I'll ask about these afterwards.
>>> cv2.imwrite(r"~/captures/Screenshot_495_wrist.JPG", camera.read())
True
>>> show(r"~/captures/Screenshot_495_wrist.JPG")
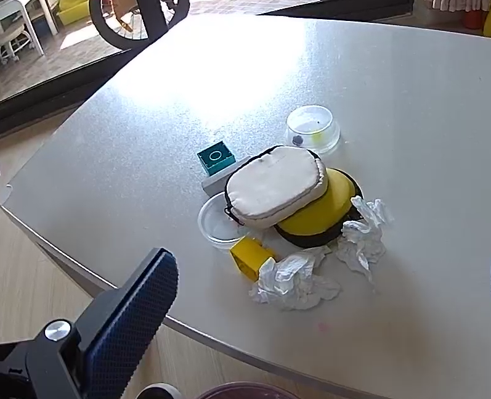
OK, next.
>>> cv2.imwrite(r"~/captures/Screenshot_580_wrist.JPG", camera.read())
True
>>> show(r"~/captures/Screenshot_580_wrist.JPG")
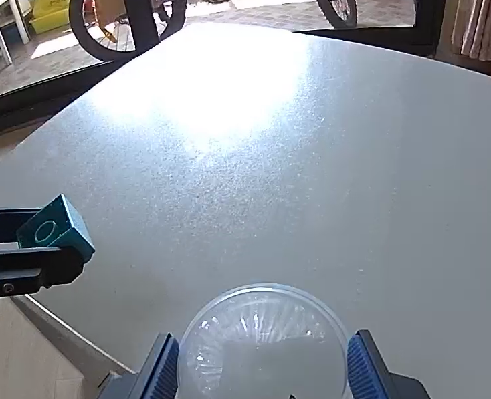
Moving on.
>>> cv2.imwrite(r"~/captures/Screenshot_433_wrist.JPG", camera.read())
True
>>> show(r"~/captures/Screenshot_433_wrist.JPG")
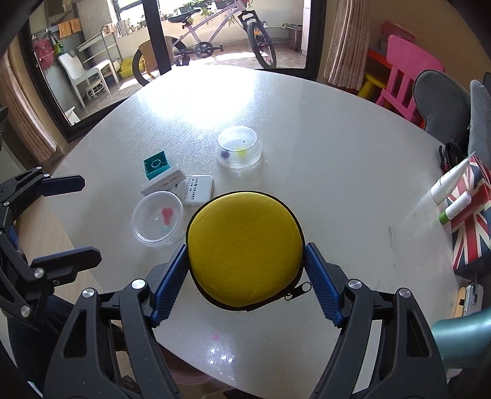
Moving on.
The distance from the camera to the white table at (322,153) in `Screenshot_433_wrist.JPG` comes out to 238 mm.
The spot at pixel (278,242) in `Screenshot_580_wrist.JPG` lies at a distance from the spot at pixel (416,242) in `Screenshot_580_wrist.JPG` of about 108 mm.
